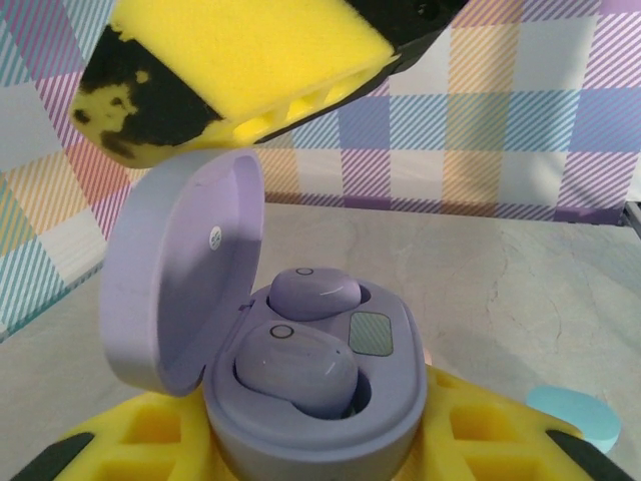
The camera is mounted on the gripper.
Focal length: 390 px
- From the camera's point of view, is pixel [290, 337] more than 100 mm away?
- Nope.
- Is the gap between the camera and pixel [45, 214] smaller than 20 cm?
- Nope.
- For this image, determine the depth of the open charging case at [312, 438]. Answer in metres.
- 0.054 m.
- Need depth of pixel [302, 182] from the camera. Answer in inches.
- 29.9 in.
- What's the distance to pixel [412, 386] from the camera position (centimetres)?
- 6.5 cm.
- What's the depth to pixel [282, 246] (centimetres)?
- 57.7 cm.
